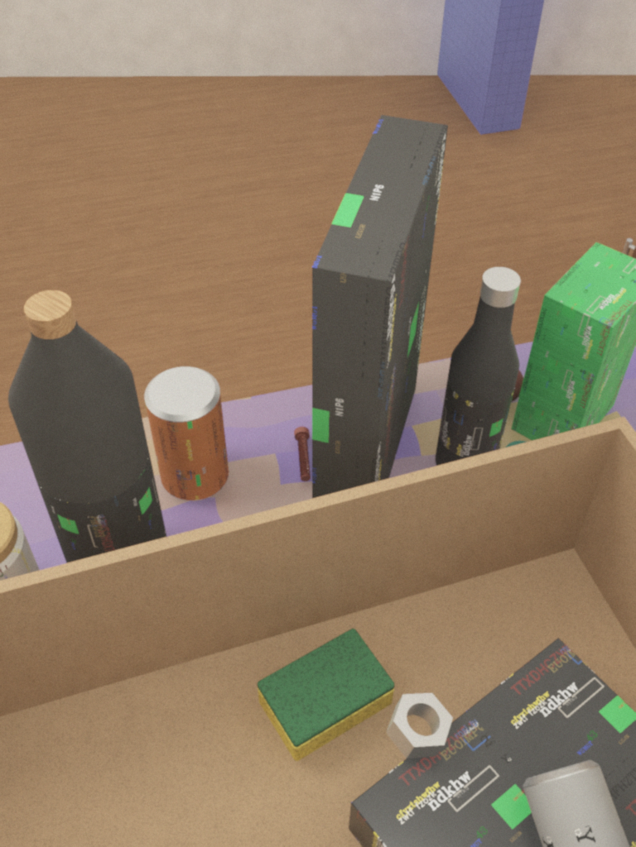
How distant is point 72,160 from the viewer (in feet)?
8.353

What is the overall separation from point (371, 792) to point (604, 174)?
87.60 inches

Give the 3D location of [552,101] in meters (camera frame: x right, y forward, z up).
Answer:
(0.706, 2.768, 0.970)

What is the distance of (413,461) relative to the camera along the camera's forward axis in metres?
0.909

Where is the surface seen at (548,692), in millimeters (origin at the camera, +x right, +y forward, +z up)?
(172, 687, -201)

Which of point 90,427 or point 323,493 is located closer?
point 90,427

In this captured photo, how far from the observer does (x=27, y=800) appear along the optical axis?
0.689 metres

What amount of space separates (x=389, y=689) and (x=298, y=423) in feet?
1.042

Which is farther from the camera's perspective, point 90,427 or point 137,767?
point 137,767

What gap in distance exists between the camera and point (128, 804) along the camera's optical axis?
68.7cm

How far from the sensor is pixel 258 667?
76.1 centimetres

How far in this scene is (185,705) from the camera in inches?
29.05

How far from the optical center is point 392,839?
2.026ft

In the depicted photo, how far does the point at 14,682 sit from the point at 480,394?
44.4 cm

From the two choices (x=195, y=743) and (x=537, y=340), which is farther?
(x=537, y=340)

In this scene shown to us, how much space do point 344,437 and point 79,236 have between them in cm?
176.4

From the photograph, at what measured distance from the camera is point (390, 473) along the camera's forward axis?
2.943 ft

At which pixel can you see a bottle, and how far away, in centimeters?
[481,374], 78.3 centimeters
